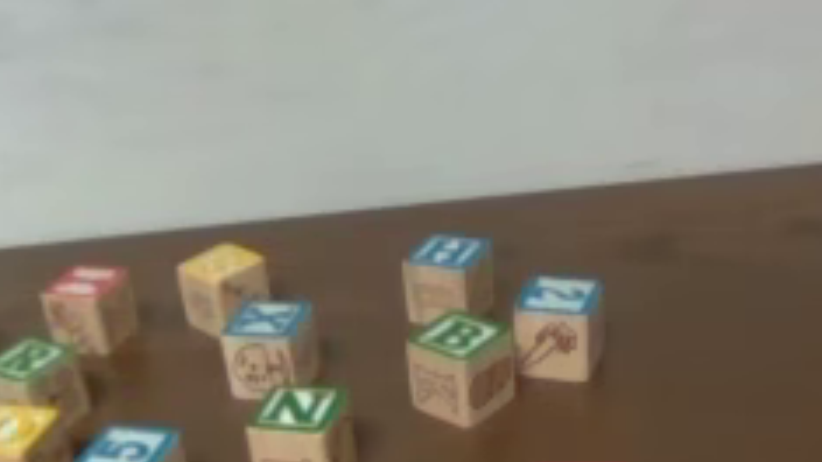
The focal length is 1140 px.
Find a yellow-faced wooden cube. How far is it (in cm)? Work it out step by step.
Location: (225, 274)
Opposite edges: (188, 309), (256, 255)
Span in pixels = √((256 − 188)² + (309 − 255)²) = 87 px
Physical span ≈ 4.0 cm
Depth = focal length × physical span ÷ span in pixels = 1140 × 4.0 ÷ 87 = 52.4 cm
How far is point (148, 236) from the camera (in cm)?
62.6
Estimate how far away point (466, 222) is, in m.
0.588
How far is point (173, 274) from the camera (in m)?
0.581
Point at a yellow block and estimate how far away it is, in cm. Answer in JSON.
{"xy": [15, 425], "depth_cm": 41.6}
